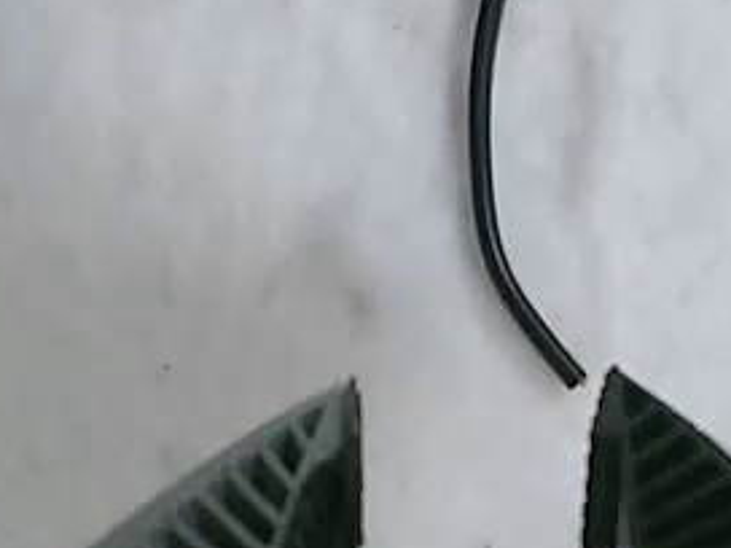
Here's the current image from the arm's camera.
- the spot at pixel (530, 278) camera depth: 17.4 cm.
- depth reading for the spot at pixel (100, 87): 19.1 cm.
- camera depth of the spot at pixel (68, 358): 18.8 cm.
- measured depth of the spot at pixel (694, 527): 10.0 cm.
